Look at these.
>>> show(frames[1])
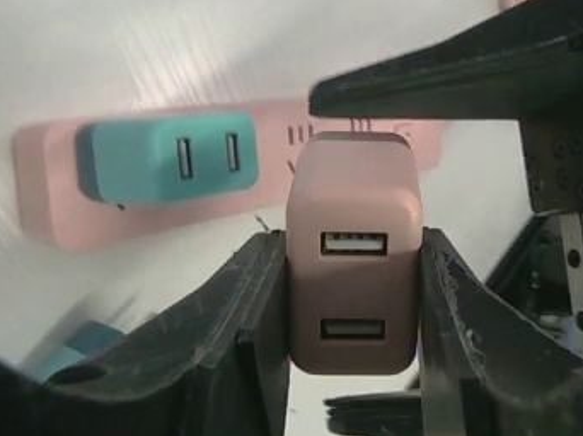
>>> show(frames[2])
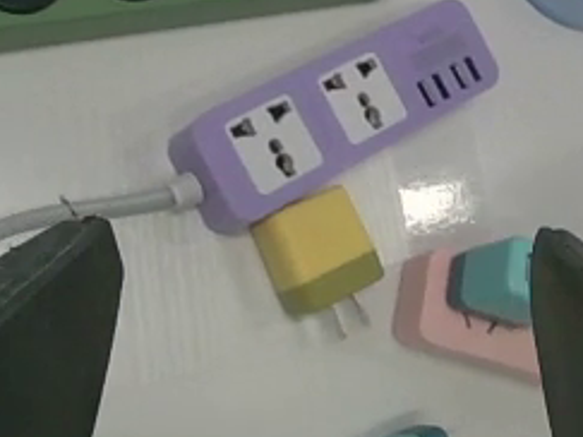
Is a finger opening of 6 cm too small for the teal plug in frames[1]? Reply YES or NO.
NO
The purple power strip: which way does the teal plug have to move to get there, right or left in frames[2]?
left
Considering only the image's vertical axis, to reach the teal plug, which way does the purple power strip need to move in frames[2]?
down
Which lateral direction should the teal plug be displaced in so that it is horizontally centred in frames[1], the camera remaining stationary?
right
